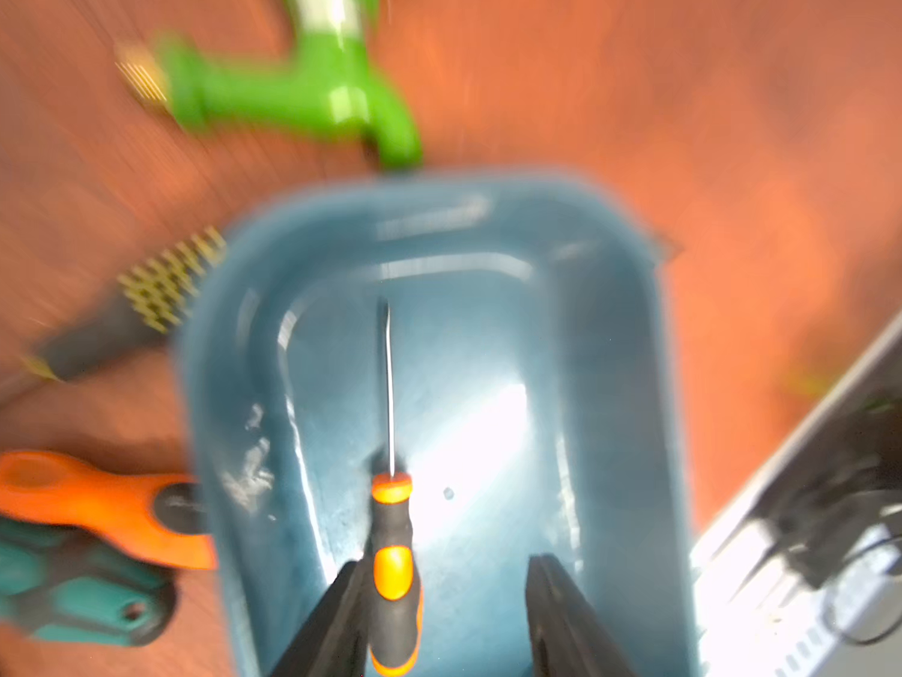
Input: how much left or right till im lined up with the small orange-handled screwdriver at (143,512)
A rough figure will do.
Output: 5 in left
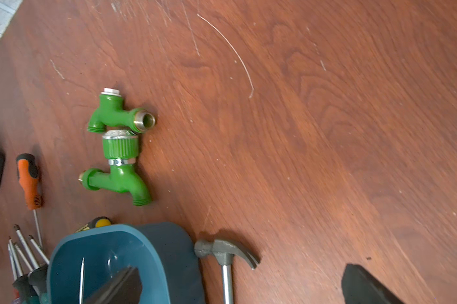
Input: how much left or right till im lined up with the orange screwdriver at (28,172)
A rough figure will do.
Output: 13 in left
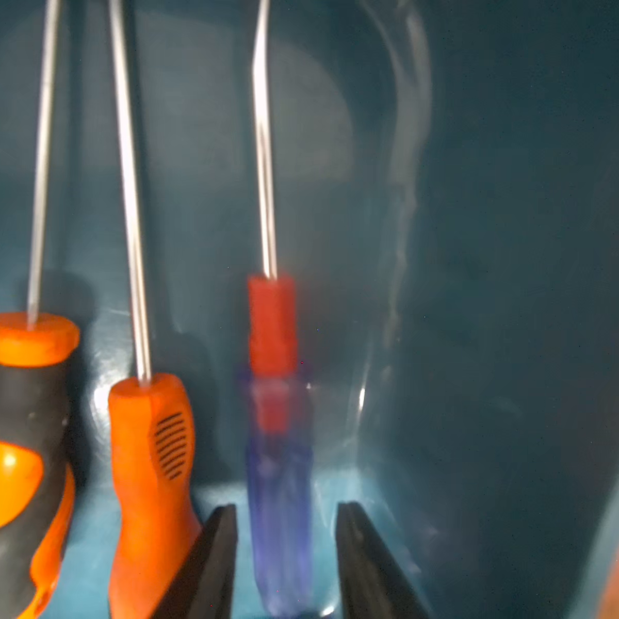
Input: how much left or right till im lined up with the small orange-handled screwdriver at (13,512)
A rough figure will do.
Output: 3 in left
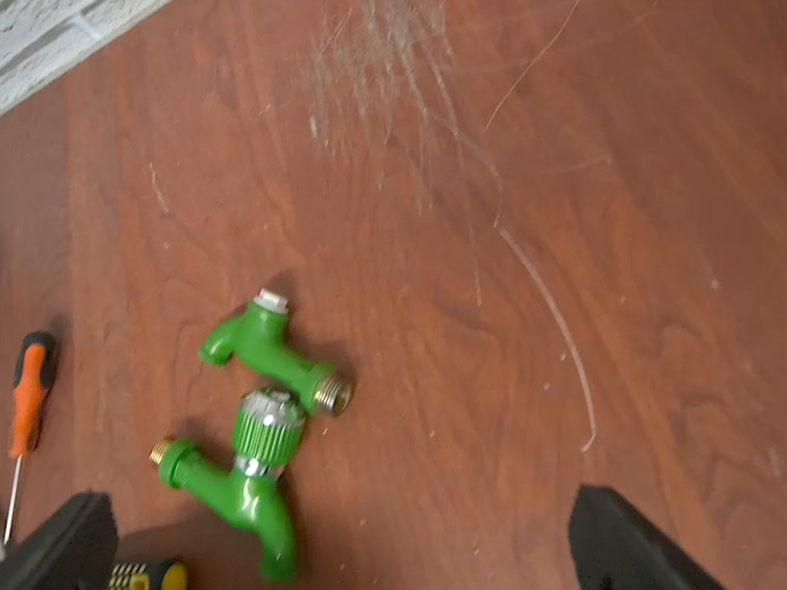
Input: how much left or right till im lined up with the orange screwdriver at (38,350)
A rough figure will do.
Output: 10 in left
